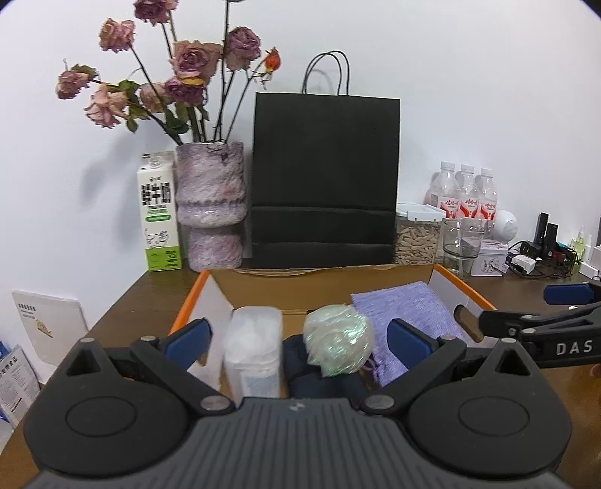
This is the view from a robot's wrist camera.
Between the spot at pixel (272, 322) and the spot at pixel (302, 62), what's closest to the camera? Answer: The spot at pixel (272, 322).
closer one? the spot at pixel (273, 350) / the spot at pixel (287, 279) Answer: The spot at pixel (273, 350).
checking depth order, the spot at pixel (72, 333) or the spot at pixel (177, 199) nearer the camera? Answer: The spot at pixel (177, 199).
For this image, determine the depth of the spot at pixel (358, 173). I need it in cm. Answer: 45.9 cm.
How much distance lies between the spot at pixel (72, 333) and the spot at pixel (287, 279), point to point (cm)? Answer: 83.4 cm.
